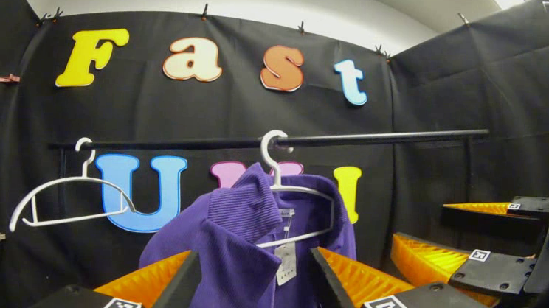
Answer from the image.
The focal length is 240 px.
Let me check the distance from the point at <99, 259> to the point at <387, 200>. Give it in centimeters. 123.3 centimeters or so.
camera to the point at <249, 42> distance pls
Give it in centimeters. Looks like 96.1 centimeters.
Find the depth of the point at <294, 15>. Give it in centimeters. 156.5 centimeters from the camera.
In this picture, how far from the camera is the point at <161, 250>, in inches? The depth is 9.4 inches.
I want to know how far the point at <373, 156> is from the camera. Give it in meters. Roughly 0.998 meters from the viewpoint.
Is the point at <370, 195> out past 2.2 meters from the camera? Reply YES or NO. NO
